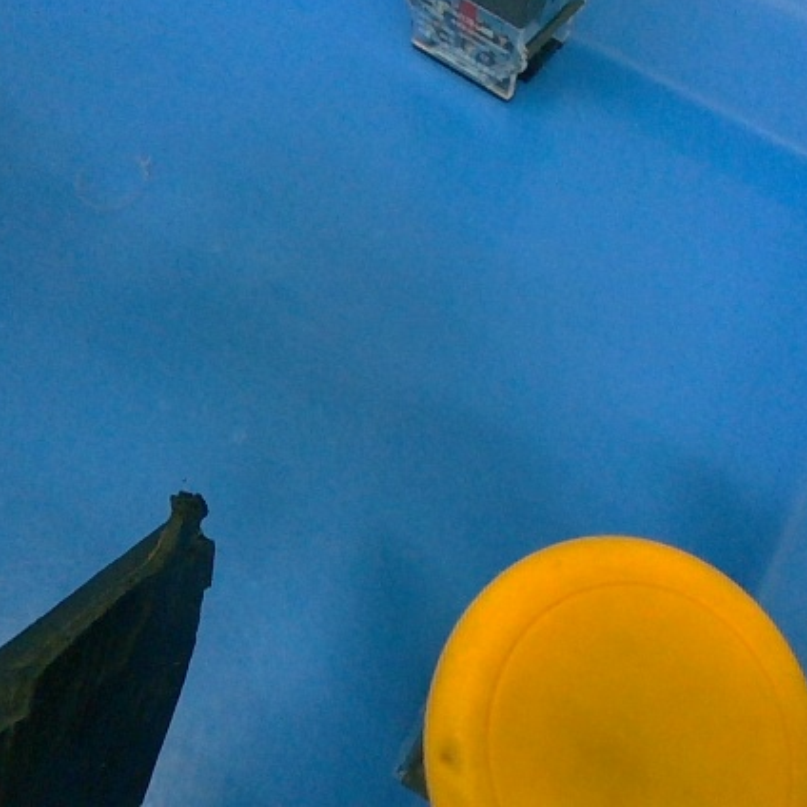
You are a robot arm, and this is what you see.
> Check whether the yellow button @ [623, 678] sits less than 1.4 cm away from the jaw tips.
nope
